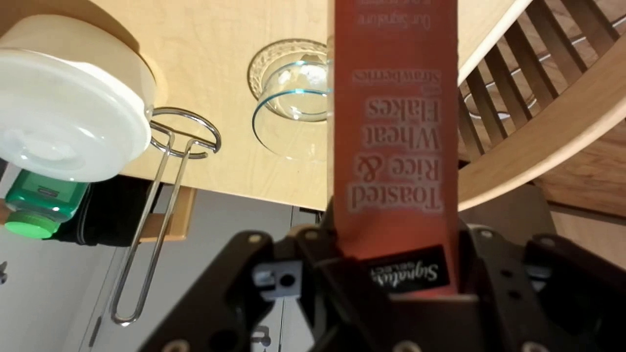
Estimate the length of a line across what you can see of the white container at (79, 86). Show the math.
Physical size ≈ 20.9 cm
Opposite edges: (77, 20), (77, 181)
Size in pixels = 181 - 20 = 161 px
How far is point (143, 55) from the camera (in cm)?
49.0
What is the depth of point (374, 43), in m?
0.13
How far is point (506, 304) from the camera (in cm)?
8.4
